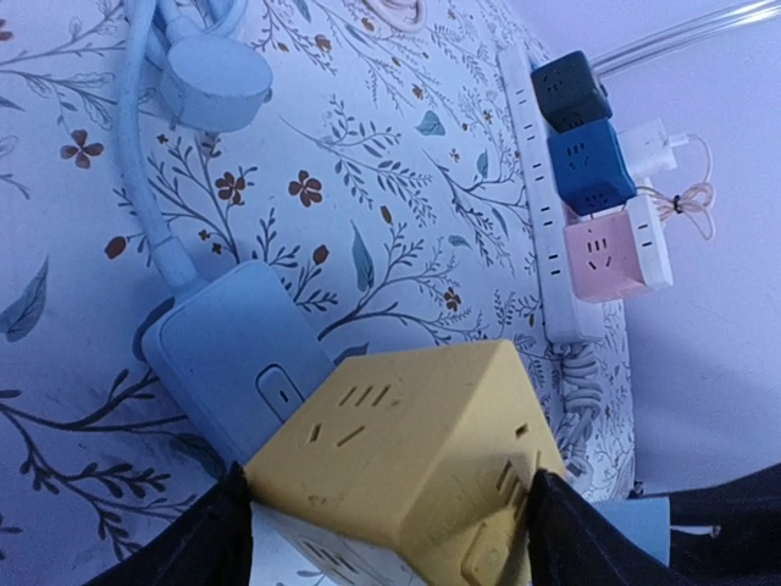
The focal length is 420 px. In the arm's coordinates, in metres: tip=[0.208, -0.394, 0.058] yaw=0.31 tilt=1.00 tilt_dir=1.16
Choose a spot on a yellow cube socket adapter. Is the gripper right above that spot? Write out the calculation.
Yellow cube socket adapter: pixel (397, 476)
Where the gripper would land: (388, 498)
Error right in the image ≈ -0.017 m (measured parallel to the ground, though from here the point appears right of the landing spot)
Error up in the image ≈ 0.012 m
Image right, in the arm's axes = (cos(yaw), sin(yaw)) = (cos(0.31), sin(0.31)) = (0.952, 0.305)
Image up, in the arm's axes = (-sin(yaw), cos(yaw)) = (-0.305, 0.952)
Move = error right × image right + error up × image up = -0.017 × (0.952, 0.305) + 0.012 × (-0.305, 0.952) = (-0.020, 0.006) m
Target = tip + move = (0.208, -0.394) + (-0.020, 0.006) = (0.188, -0.388) m
Length of the move = √((-0.020)² + 0.006²) = 0.021 m
Lined up (within 0.02 m)? 0.021 ≥ 0.02, so no
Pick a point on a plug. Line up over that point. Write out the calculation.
Plug: pixel (215, 84)
Where the gripper would land: (388, 498)
Error right in the image ≈ -0.046 m
Error up in the image ≈ 0.112 m
Image right, in the arm's axes = (cos(yaw), sin(yaw)) = (cos(0.31), sin(0.31)) = (0.952, 0.305)
Image up, in the arm's axes = (-sin(yaw), cos(yaw)) = (-0.305, 0.952)
Move = error right × image right + error up × image up = -0.046 × (0.952, 0.305) + 0.112 × (-0.305, 0.952) = (-0.078, 0.093) m
Target = tip + move = (0.208, -0.394) + (-0.078, 0.093) = (0.130, -0.301) m
Length of the move = √((-0.078)² + 0.093²) = 0.121 m
Lined up already (within 0.02 m)? 0.121 ≥ 0.02, so no
